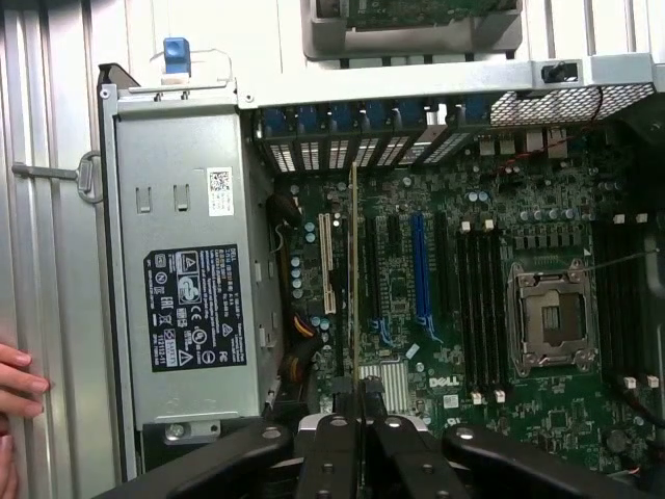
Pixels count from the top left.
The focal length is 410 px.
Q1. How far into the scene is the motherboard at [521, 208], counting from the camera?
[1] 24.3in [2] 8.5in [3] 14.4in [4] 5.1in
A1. 3

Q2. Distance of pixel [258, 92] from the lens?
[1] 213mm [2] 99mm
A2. 1

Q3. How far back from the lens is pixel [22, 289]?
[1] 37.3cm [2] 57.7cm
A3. 1

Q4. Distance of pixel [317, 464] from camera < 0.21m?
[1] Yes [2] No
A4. 1

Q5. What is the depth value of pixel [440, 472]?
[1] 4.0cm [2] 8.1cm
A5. 2

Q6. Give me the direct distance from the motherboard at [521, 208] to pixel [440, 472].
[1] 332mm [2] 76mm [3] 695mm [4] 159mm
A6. 1

